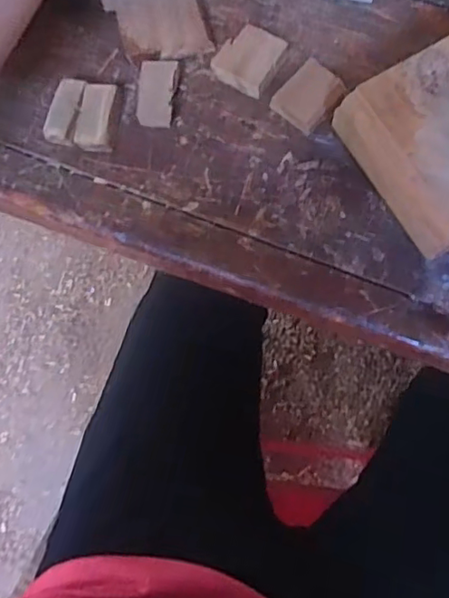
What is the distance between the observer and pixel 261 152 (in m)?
0.276

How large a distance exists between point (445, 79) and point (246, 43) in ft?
0.346

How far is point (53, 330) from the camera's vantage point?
47.61 inches

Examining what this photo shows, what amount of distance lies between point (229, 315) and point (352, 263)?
39.8 cm

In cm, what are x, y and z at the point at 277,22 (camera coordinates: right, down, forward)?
(2.9, -15.7, 29.2)

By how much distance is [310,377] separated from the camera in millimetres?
1147

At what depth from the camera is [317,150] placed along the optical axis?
0.274 m

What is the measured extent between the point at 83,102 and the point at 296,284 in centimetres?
13.8

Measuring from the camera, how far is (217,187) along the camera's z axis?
0.274 metres

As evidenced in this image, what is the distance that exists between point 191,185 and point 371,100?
3.81 inches

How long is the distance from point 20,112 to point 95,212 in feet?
0.228

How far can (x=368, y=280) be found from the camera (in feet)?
0.855

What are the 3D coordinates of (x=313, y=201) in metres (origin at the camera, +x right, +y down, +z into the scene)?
(0.044, -0.049, 0.269)

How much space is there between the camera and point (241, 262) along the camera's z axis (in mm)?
267

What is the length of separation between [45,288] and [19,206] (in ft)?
3.198

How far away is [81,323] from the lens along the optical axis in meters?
1.206

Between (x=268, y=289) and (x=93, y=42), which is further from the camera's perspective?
(x=93, y=42)

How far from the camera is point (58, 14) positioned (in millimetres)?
298

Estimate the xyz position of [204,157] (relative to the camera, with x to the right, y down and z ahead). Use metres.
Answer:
(-0.010, -0.072, 0.278)
